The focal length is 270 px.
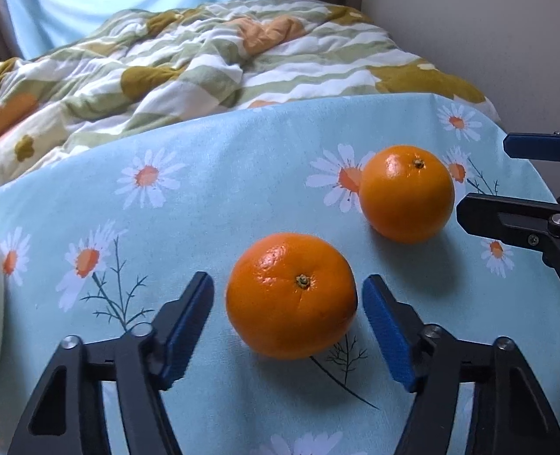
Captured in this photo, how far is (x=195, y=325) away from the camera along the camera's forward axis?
9.4 cm

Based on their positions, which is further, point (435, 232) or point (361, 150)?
point (361, 150)

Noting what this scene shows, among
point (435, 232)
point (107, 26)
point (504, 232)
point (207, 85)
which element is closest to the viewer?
point (504, 232)

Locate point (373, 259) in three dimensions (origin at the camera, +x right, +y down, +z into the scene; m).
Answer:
(0.056, 0.019, 0.154)

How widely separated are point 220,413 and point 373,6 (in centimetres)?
132.2

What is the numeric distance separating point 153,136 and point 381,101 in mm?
208

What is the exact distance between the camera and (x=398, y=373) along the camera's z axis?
0.234 feet

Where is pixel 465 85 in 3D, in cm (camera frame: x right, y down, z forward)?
(35.2, -26.3, 36.7)

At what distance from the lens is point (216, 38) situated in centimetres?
50.5

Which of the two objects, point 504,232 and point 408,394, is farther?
point 408,394

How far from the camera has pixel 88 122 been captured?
0.46 meters

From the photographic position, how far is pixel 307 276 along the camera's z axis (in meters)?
0.10

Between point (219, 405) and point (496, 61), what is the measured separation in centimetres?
86.3

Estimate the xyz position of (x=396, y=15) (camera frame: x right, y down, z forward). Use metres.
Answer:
(0.443, -0.804, 0.718)

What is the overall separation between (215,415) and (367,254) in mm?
126

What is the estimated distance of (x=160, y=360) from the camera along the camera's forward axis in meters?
0.07

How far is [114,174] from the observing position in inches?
6.99

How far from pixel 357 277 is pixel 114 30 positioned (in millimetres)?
1106

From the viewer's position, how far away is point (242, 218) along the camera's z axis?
0.16m

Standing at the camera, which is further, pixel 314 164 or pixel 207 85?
pixel 207 85

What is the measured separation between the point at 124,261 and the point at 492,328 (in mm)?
244

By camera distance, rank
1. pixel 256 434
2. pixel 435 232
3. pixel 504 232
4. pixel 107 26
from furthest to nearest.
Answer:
pixel 107 26, pixel 435 232, pixel 256 434, pixel 504 232

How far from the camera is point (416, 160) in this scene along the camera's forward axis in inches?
5.03
